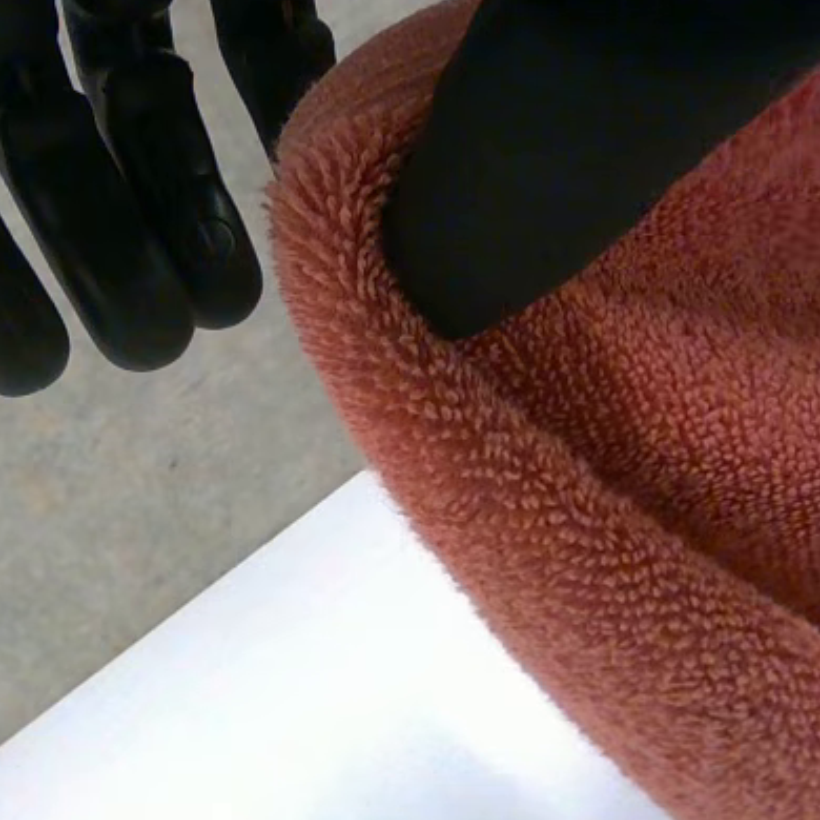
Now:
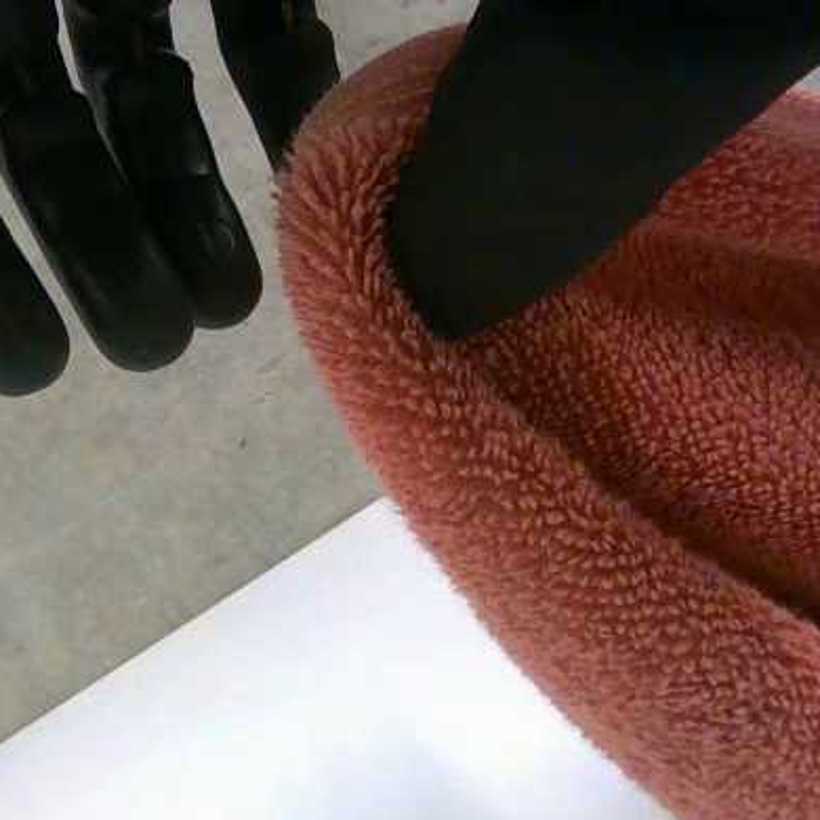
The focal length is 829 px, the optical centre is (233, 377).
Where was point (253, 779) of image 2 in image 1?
[192, 798]
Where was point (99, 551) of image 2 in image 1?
[38, 582]
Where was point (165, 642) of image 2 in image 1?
[109, 667]
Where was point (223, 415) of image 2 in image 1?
[152, 437]
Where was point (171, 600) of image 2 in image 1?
[113, 624]
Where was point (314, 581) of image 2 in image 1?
[250, 595]
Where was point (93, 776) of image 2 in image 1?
[41, 810]
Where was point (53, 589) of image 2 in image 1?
out of view
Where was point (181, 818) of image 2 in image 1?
out of view
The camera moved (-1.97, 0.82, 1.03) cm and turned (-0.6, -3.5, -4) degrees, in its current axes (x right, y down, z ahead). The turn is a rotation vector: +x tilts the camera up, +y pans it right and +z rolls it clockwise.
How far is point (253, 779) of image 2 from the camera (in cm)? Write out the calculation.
Same point in image 1: (192, 798)
Lens distortion: small
With the camera's turn undone = (192, 798) rotated by (0.6, 3.5, 4) degrees = (214, 784)
Parallax in x = 214 − 253 = -39 px
Pixels from centre = 214 − 233 = -19 px
Depth = (focal length × move right − pixels from centre × move ahead) ÷ parallax = (829 × (-1.97) − (-19) × 1.03) ÷ (-39) = (-1633.13 − (-19.57)) ÷ (-39) = -1613.56 ÷ (-39) = 41.4 cm
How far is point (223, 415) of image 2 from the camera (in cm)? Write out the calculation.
Same point in image 1: (152, 437)
Lens distortion: small
With the camera's turn undone = (152, 437) rotated by (0.6, 3.5, 4) degrees = (199, 424)
Parallax in x = 199 − 223 = -24 px
Pixels from centre = 199 − 233 = -34 px
Depth = (focal length × move right − pixels from centre × move ahead) ÷ parallax = (829 × (-1.97) − (-34) × 1.03) ÷ (-24) = (-1633.13 − (-35.02)) ÷ (-24) = -1598.11 ÷ (-24) = 66.6 cm
